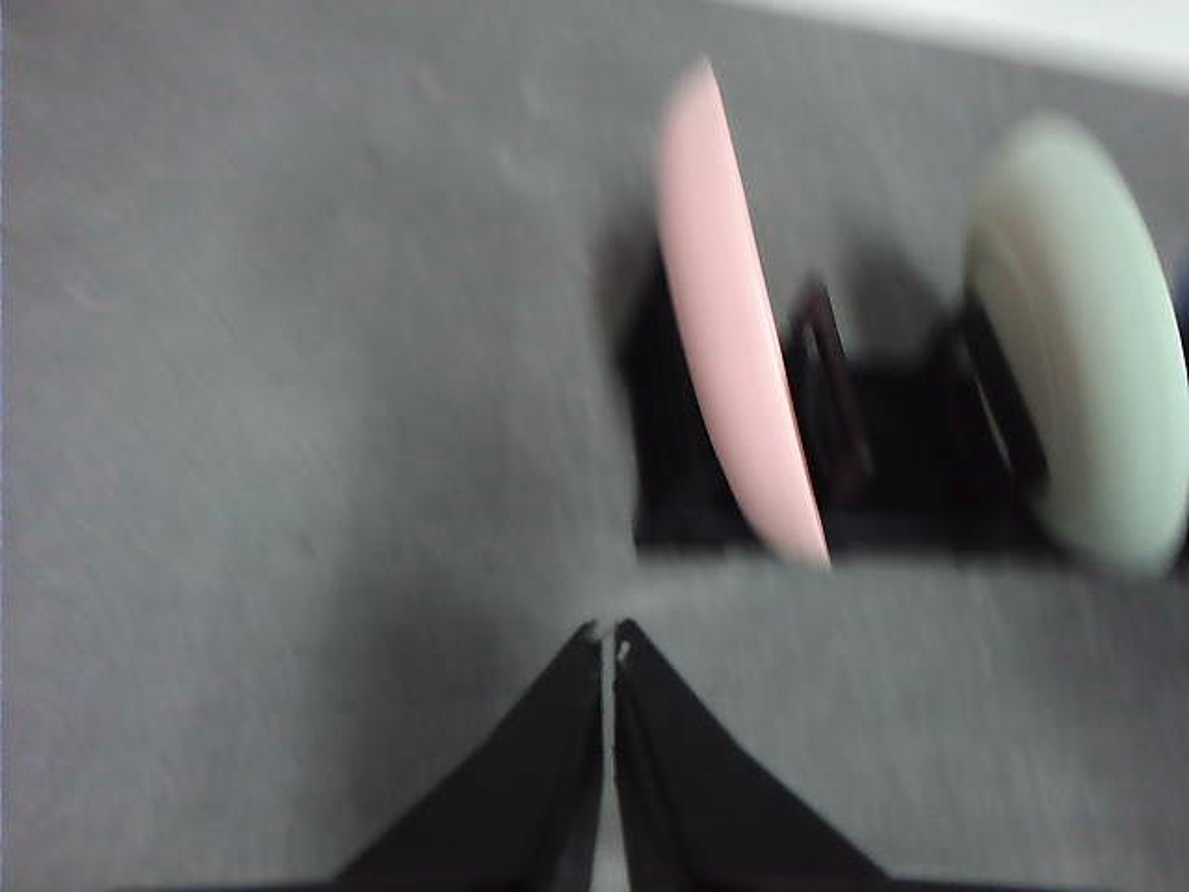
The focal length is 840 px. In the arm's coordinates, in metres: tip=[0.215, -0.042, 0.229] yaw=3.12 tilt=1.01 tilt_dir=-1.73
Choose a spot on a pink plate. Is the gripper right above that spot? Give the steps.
Pink plate: at (708, 240)
Going straight down, the gripper lands: below the picture
Error right in the picture ≈ 0.042 m
Error up in the picture ≈ 0.158 m
Picture right, in the arm's axes = (cos(yaw), sin(yaw)) = (cos(3.12), sin(3.12)) = (-1.000, 0.022)
Picture up, in the arm's axes = (-sin(yaw), cos(yaw)) = (-0.022, -1.000)
Move = error right × picture right + error up × picture up = 0.042 × (-1.000, 0.022) + 0.158 × (-0.022, -1.000) = (-0.045, -0.157) m
Goal = tip + move = (0.215, -0.042) + (-0.045, -0.157) = (0.170, -0.199) m
Length of the move = √((-0.045)² + (-0.157)²) = 0.163 m
Lined up (within 0.02 m)? 0.163 ≥ 0.02, so no
